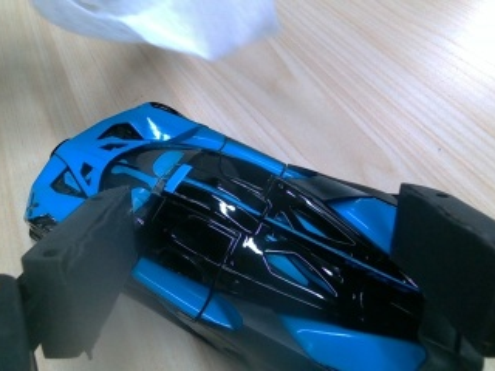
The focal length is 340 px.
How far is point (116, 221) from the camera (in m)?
0.077
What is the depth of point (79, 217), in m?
0.072
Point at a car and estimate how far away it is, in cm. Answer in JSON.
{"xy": [263, 266], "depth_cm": 9.2}
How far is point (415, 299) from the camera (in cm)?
8.9
